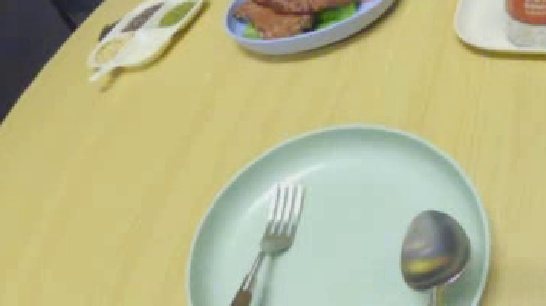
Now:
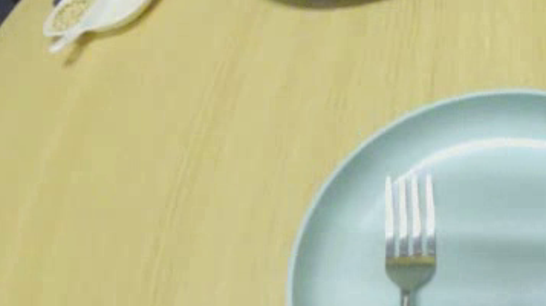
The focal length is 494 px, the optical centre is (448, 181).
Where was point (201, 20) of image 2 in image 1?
[196, 67]
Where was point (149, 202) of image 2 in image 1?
[137, 193]
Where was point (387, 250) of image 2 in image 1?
[261, 231]
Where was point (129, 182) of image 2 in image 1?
[127, 179]
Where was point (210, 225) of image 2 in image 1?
[169, 210]
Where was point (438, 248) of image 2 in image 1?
[291, 233]
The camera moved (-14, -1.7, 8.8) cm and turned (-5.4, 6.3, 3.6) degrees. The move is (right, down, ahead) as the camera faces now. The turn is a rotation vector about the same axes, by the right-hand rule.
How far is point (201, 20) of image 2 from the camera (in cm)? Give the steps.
In image 1: (196, 67)
Lens distortion: too large to triangulate
Depth ≈ 35.3 cm
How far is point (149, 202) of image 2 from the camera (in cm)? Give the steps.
In image 1: (137, 193)
Lens distortion: too large to triangulate
Depth ≈ 26.5 cm
